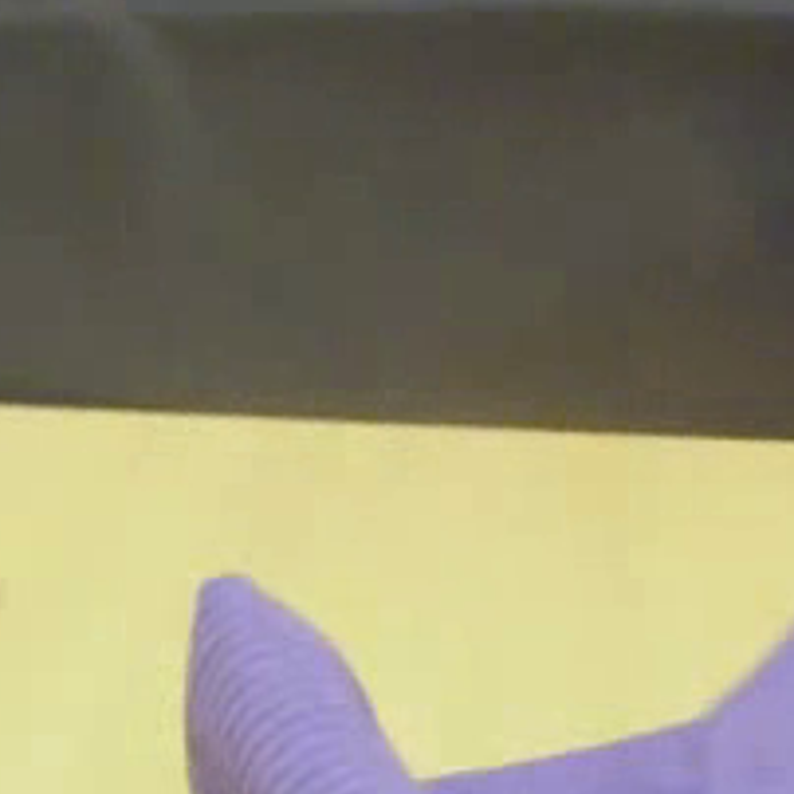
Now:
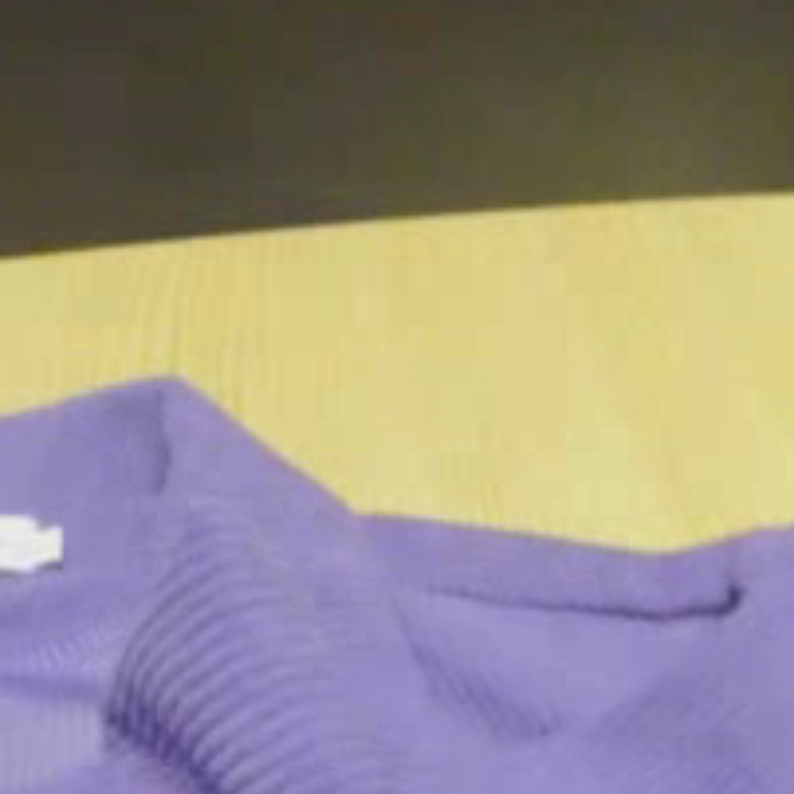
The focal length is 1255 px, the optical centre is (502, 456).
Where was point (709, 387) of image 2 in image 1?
out of view
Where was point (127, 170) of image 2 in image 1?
out of view
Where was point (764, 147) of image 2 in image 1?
out of view
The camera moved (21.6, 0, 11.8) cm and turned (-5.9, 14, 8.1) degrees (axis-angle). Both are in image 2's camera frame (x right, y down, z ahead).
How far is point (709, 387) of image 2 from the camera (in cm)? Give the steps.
Match in image 1: out of view, so can't triangulate
Estimated depth ~ 31.1 cm
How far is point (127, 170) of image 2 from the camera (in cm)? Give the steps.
Match in image 1: out of view, so can't triangulate
Estimated depth ~ 39.3 cm
